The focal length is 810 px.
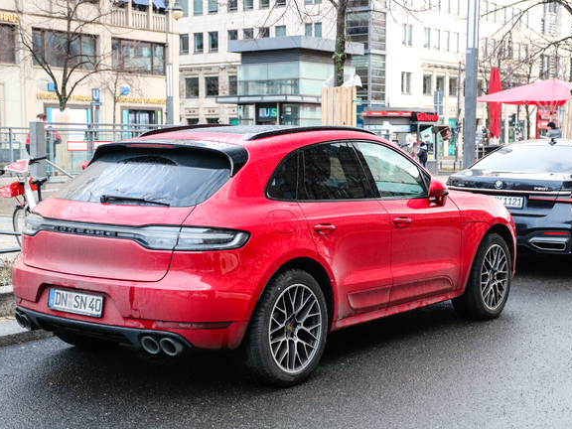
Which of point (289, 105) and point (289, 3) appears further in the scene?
point (289, 105)

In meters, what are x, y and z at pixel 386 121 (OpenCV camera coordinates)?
(6.28, -5.78, 50.36)

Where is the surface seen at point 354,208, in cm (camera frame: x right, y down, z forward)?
(45, -4, 537)

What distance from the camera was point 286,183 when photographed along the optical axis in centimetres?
497

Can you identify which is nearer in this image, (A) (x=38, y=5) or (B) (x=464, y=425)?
(B) (x=464, y=425)

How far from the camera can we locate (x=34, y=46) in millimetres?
40312

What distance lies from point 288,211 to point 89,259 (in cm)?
119

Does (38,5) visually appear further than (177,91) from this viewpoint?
No

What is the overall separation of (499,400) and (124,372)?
235 cm

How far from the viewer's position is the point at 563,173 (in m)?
9.19

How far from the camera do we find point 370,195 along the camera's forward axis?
221 inches

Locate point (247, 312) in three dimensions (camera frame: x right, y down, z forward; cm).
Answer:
(-21, 55, 453)

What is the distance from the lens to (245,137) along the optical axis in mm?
5005

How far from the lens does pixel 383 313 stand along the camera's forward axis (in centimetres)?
571

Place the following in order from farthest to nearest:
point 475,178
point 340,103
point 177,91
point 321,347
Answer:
point 177,91 > point 340,103 > point 475,178 > point 321,347

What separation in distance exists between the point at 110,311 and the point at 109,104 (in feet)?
146

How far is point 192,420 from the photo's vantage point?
170 inches

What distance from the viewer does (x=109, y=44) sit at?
149 feet

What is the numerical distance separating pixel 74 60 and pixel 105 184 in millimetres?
40562

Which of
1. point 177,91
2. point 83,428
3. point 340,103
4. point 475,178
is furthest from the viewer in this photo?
point 177,91

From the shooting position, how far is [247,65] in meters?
48.3

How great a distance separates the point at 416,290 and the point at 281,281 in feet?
5.35

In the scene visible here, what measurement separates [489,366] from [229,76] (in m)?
73.8
